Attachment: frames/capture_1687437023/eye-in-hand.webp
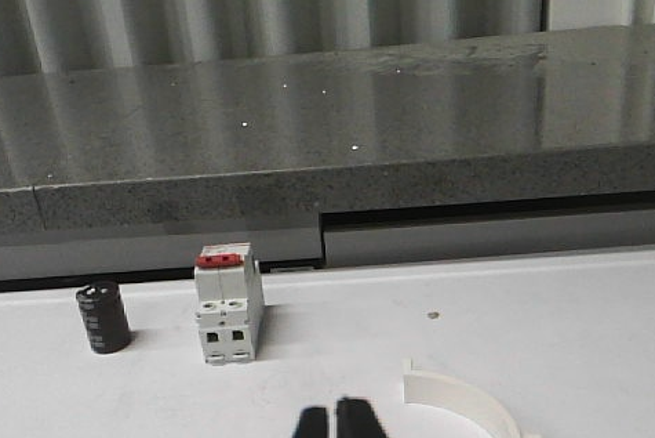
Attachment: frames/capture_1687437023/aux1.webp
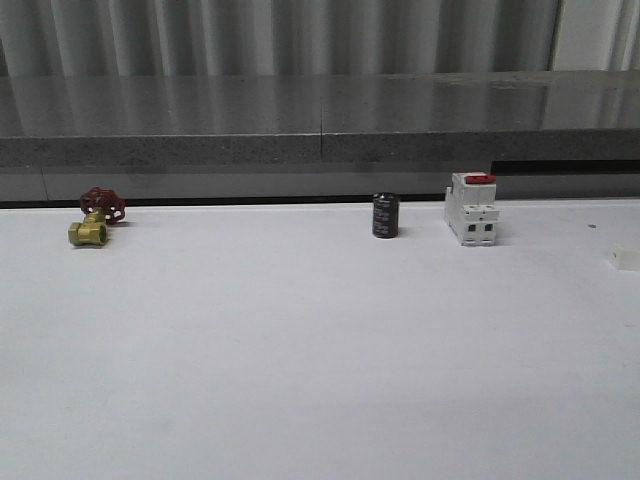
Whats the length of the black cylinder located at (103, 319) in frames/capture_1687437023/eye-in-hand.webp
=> 5.4 centimetres
